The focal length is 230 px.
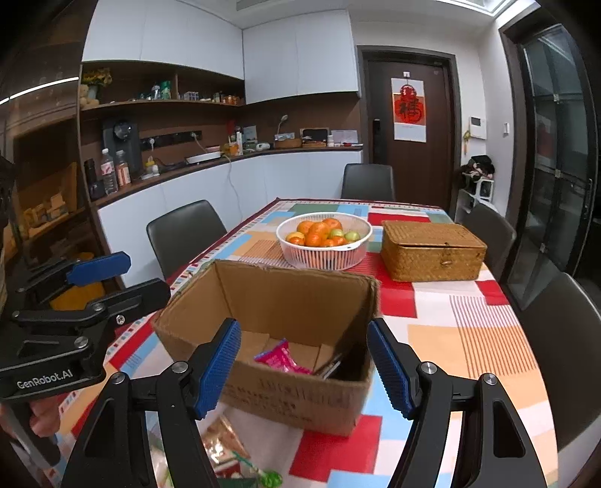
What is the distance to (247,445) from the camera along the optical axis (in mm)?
215

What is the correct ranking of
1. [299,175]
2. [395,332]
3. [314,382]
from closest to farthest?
[314,382]
[395,332]
[299,175]

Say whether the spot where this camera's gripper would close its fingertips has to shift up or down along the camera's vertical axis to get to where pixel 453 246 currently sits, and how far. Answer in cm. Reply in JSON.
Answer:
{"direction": "up", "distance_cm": 6.3}

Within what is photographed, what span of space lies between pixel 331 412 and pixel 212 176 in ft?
4.994

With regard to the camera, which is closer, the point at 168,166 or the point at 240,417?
the point at 240,417

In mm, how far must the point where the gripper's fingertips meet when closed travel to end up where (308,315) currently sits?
198

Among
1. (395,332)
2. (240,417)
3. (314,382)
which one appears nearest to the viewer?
(314,382)

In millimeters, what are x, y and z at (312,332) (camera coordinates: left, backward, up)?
(-13, -338, -112)

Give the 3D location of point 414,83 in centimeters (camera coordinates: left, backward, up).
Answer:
(-109.5, -160.3, 172.7)

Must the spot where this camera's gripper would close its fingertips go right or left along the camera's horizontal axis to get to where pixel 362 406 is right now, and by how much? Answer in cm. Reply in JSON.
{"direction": "right", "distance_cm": 5.0}

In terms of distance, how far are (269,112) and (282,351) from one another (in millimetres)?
2347

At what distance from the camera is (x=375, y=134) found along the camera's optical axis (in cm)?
200.8

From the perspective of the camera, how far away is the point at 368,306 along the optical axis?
283mm

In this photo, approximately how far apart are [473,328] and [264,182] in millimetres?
2049

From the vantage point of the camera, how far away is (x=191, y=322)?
0.277m

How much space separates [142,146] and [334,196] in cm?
161.2

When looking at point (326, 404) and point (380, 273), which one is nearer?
point (326, 404)

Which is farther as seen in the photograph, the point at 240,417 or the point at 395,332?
the point at 395,332

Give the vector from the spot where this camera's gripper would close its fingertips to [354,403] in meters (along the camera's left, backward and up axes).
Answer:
(-0.040, -0.030, -0.081)

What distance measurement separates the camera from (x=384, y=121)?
1.916m

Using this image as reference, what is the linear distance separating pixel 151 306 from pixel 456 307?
1.652ft

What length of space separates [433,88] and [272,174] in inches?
74.07

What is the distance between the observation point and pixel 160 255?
78.7cm

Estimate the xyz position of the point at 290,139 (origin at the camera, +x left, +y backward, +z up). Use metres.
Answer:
(0.123, -1.918, 1.089)

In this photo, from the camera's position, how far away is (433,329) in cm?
36.4

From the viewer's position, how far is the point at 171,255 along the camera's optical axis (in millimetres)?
826

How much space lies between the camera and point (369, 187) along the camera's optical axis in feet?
5.185
